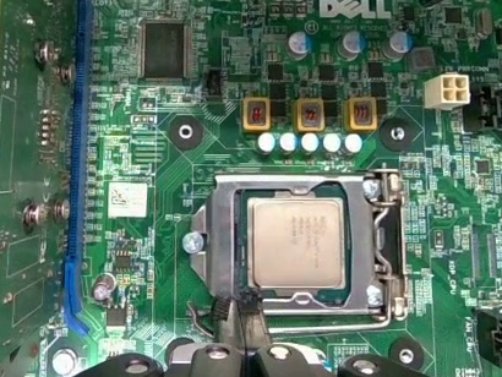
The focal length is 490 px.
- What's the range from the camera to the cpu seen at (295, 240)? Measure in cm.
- 16.2 centimeters.
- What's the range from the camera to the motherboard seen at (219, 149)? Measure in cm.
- 17.1 centimeters.
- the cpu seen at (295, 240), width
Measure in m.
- 0.031 meters.
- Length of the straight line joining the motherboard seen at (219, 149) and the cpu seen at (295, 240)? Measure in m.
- 0.040 meters.
